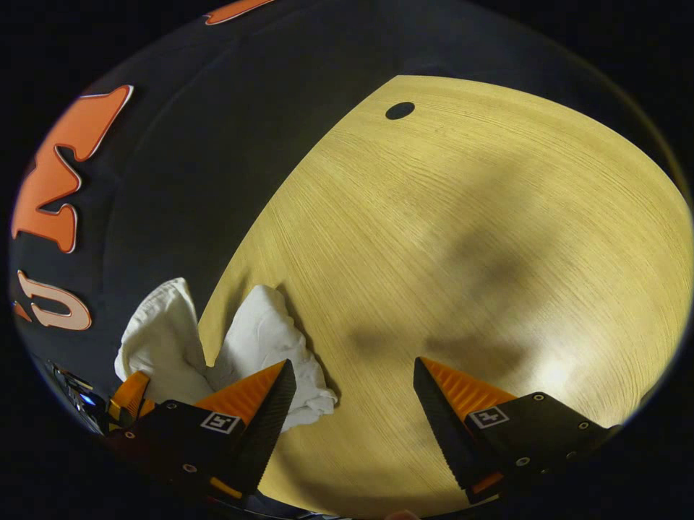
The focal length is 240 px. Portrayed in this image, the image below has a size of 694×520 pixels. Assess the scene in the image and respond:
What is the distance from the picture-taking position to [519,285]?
0.138 metres

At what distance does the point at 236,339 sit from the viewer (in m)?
0.324

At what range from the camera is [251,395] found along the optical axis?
9.2 centimetres

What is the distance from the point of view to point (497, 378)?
0.409 feet

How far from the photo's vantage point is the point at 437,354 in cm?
16.6

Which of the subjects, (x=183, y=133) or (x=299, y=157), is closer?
(x=183, y=133)

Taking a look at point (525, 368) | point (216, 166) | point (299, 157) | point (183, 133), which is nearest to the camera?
point (525, 368)

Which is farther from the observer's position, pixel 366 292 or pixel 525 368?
pixel 366 292

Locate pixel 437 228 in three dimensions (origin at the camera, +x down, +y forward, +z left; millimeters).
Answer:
(-33, 199, -83)

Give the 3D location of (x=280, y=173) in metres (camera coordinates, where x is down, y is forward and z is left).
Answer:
(-0.199, 0.425, 0.135)

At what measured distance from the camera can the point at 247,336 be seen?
295 mm

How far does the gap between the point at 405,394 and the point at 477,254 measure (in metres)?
0.152

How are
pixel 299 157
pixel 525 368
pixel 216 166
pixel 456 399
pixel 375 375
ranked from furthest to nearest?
pixel 299 157 > pixel 216 166 > pixel 375 375 > pixel 525 368 > pixel 456 399

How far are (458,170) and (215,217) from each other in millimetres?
439

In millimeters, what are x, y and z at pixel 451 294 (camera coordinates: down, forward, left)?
(32, 174, -86)

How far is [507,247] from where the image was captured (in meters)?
0.151

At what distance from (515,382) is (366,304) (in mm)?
164

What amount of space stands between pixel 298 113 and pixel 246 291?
15.70 inches

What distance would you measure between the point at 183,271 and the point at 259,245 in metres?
0.229

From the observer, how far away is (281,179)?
43.8cm

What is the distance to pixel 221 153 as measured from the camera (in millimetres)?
318

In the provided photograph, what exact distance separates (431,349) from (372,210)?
0.584 ft
